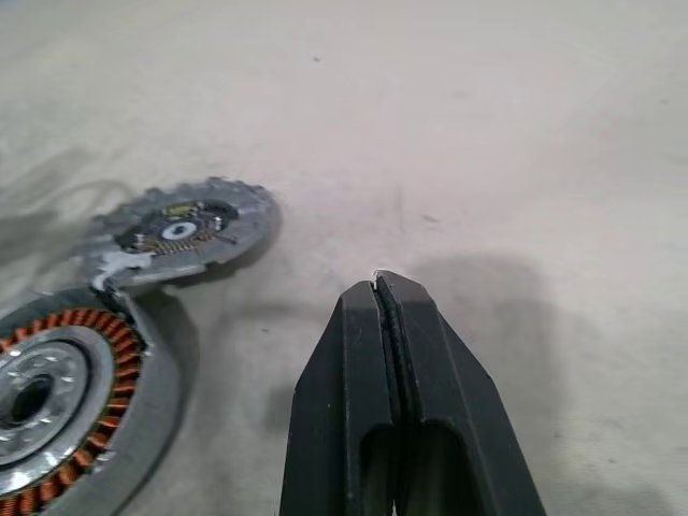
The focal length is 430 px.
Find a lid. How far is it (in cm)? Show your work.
Pixel: (176, 231)
Endpoints: (77, 252), (272, 210)
Apparent size = √((272 − 77)² + (252 − 210)²) = 199 px
Actual size ≈ 8.7 cm
Distance = focal length × actual size ÷ apparent size = 430 × 8.7 ÷ 199 = 18.8 cm
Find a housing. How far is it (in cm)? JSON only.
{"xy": [54, 398], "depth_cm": 13.9}
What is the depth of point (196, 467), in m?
0.141
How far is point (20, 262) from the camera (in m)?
0.223
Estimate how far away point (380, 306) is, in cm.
8.4
